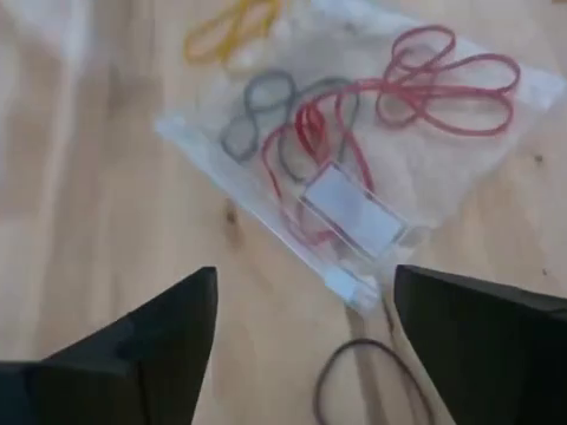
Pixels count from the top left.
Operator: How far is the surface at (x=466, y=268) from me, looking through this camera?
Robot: Looks like 172 mm.
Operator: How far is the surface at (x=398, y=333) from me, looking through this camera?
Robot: Looks like 167 mm.
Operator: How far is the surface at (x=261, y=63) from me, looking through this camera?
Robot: Looks like 248 mm.
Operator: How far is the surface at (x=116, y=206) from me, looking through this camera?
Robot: Looks like 227 mm.
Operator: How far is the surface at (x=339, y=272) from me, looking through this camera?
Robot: Looks like 183 mm.
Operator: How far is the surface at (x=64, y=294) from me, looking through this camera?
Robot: Looks like 211 mm.
